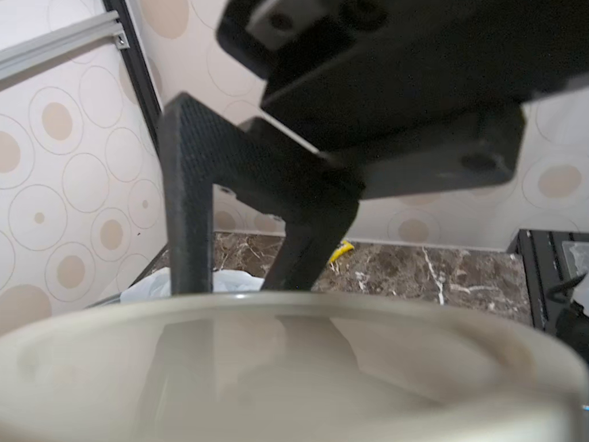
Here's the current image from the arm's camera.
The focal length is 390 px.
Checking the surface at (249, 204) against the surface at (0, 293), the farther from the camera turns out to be the surface at (0, 293).
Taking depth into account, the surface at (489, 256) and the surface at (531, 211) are 11.0cm apart.
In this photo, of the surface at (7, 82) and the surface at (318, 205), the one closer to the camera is the surface at (318, 205).
